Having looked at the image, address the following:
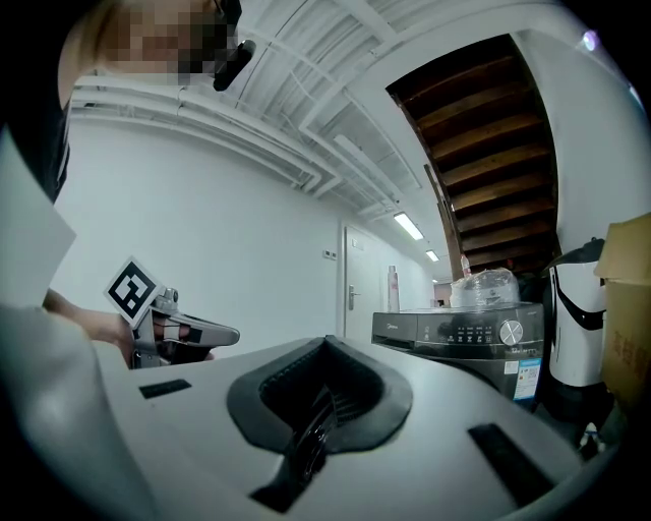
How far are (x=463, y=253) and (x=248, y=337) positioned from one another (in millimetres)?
2382

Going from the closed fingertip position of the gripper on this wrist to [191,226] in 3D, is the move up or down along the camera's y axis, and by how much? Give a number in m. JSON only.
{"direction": "up", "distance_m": 0.336}

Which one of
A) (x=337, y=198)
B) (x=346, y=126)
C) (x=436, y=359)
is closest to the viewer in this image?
(x=436, y=359)

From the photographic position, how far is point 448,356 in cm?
33.6

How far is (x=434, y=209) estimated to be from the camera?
220.7 cm

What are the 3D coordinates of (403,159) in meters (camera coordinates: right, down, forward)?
(0.792, -1.089, 1.345)

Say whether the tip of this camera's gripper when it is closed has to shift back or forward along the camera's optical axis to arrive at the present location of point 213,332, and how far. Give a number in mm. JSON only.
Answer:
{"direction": "forward", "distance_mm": 65}

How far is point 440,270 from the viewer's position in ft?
12.511

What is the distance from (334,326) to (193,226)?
171.0cm

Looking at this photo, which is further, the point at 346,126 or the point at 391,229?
the point at 391,229

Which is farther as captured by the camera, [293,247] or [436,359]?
[293,247]

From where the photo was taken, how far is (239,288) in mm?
1147

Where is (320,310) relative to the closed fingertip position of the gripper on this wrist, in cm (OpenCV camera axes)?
(-7.4, 48.4, 153.7)

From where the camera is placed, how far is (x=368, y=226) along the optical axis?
2606 mm

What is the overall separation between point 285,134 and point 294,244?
1.053 metres

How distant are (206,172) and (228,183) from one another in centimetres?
23.1

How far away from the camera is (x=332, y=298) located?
70.21 inches

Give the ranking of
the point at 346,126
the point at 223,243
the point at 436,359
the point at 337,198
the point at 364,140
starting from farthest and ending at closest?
1. the point at 337,198
2. the point at 364,140
3. the point at 346,126
4. the point at 223,243
5. the point at 436,359

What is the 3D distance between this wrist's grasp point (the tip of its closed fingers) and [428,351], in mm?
483

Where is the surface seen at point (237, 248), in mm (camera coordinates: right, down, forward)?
(-772, -114, 1190)

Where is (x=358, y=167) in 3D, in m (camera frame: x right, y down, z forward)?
(0.336, -1.054, 1.527)

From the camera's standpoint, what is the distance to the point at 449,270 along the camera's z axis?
3672 mm

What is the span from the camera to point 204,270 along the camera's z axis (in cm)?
99.1

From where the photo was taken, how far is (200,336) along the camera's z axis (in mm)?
159

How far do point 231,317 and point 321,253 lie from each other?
45.38 inches

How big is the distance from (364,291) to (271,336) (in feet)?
4.681

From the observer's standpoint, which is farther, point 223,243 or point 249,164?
point 249,164
